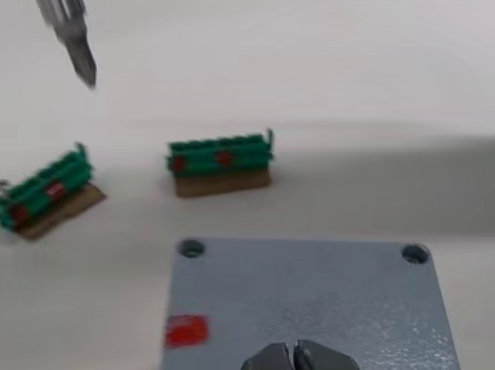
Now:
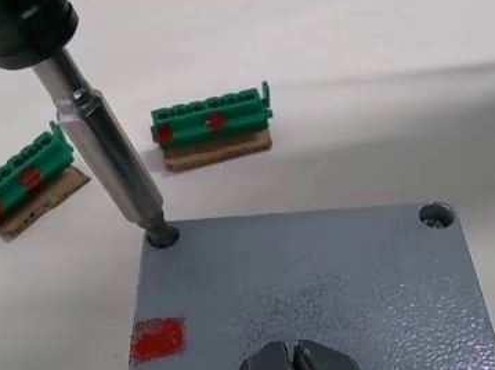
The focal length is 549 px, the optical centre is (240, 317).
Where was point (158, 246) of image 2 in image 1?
[187, 255]
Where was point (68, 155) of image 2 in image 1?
[88, 173]
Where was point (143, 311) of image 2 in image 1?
[175, 307]
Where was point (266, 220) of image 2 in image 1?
[278, 239]
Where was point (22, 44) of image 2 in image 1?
moved
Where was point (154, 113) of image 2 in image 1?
[170, 146]
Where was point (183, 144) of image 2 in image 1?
[194, 175]
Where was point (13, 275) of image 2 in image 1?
[35, 274]
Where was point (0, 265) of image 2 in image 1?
[23, 265]
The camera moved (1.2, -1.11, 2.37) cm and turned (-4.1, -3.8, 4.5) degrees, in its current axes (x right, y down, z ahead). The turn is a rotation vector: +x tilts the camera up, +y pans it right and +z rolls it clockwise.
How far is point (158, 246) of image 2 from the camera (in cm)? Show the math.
Match in image 1: (187, 255)
Lens distortion: small
Corrected for the turn = (187, 255) rotated by (4.1, 3.8, -4.5) degrees = (217, 218)
Parallax in x = 217 - 158 = 59 px
Pixels from centre = 217 - 240 = -23 px
Depth = (focal length * move right - pixels from centre * move ahead) / parallax = (549 * 1.2 - (-23) * 2.37) / 59 = (658.8 - (-54.51)) / 59 = 713.31 / 59 = 12.1 cm
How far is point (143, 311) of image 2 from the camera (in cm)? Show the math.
Match in image 1: (175, 307)
Lens distortion: small
Corrected for the turn = (175, 307) rotated by (4.1, 3.8, -4.5) degrees = (209, 271)
Parallax in x = 209 - 143 = 66 px
Pixels from centre = 209 - 240 = -31 px
Depth = (focal length * move right - pixels from centre * move ahead) / parallax = (549 * 1.2 - (-31) * 2.37) / 66 = (658.8 - (-73.47)) / 66 = 732.27 / 66 = 11.1 cm
